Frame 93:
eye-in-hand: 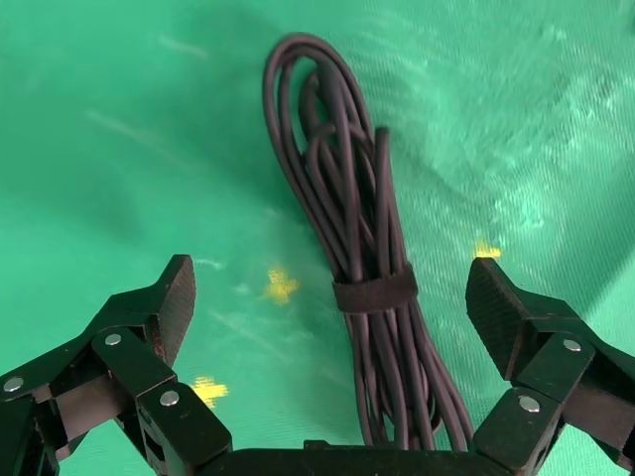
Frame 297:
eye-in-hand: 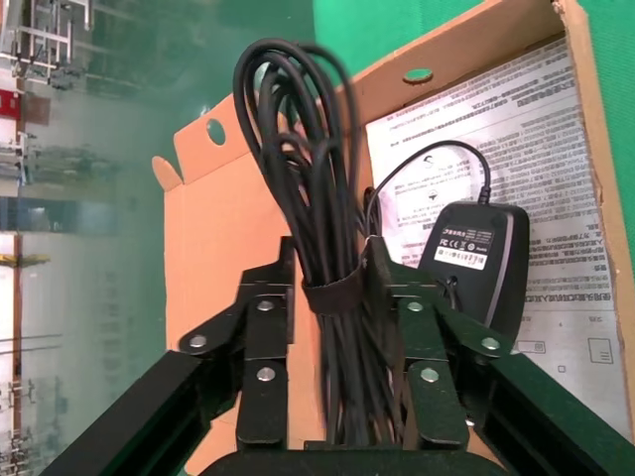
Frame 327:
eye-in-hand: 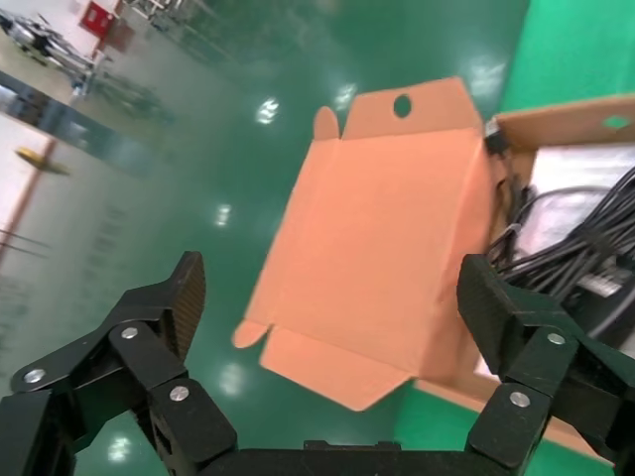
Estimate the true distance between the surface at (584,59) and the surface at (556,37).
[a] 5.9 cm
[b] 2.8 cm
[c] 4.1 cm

[c] 4.1 cm

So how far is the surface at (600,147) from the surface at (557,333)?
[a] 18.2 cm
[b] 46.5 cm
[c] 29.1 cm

[c] 29.1 cm

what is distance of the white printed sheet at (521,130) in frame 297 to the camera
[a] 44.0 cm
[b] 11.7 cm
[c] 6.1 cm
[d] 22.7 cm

[d] 22.7 cm

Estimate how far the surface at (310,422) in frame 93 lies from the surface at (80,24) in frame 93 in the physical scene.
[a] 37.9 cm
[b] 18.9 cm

[b] 18.9 cm

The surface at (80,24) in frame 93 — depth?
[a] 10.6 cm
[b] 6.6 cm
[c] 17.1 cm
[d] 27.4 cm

[c] 17.1 cm

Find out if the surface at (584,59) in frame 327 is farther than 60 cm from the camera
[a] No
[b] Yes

[a] No

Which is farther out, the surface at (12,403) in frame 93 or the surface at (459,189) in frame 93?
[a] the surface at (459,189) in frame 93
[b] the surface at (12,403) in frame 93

[a] the surface at (459,189) in frame 93

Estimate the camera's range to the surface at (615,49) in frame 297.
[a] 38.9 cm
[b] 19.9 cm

[b] 19.9 cm

